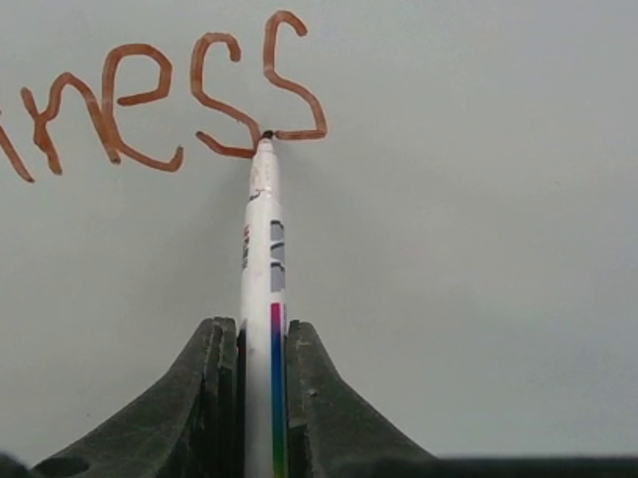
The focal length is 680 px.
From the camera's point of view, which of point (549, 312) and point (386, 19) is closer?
point (386, 19)

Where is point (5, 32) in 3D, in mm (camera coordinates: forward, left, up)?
(182, 86, 56)

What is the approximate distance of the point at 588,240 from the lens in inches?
9.30

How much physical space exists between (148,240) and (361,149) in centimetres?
7.5

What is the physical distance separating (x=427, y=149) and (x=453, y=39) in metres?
0.034

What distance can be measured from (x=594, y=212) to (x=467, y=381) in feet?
0.272

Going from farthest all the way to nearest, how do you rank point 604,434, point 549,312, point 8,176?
point 604,434 → point 549,312 → point 8,176

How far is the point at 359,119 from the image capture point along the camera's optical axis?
0.672ft

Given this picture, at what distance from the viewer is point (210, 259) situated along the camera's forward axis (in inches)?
8.95

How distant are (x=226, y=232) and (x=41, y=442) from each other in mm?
130

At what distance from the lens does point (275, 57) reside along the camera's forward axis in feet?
0.631

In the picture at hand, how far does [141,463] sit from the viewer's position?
0.243 feet

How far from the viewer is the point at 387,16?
189mm

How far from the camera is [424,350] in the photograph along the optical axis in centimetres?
25.8

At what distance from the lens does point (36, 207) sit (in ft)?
0.692

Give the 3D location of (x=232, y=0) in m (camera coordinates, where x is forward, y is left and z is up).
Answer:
(0.183, 0.023, 0.064)

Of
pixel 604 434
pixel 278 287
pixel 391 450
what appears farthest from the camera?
pixel 604 434

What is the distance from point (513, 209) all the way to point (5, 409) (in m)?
0.204

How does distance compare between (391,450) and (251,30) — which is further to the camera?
(251,30)

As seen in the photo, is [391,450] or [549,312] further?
[549,312]

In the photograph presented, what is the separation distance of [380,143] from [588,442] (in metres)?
0.178

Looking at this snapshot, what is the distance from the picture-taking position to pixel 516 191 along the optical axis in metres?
0.223

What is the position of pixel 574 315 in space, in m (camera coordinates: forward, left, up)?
(0.255, -0.094, -0.028)
